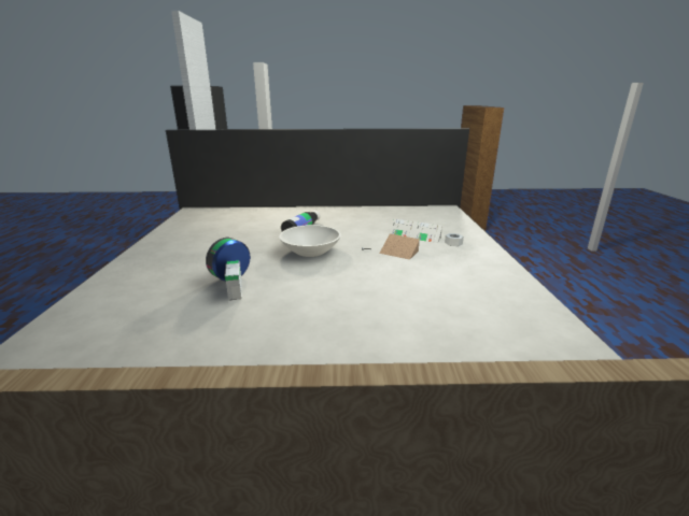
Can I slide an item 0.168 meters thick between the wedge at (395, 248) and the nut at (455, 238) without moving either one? no
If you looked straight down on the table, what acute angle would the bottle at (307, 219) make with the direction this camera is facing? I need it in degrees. approximately 28°
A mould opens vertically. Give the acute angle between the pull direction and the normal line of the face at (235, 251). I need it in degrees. approximately 90°
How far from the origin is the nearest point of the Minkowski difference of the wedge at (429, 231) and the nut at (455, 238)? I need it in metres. approximately 0.015 meters
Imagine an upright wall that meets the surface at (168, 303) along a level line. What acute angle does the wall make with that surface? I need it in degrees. approximately 90°
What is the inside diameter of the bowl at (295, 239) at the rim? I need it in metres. approximately 0.136 meters
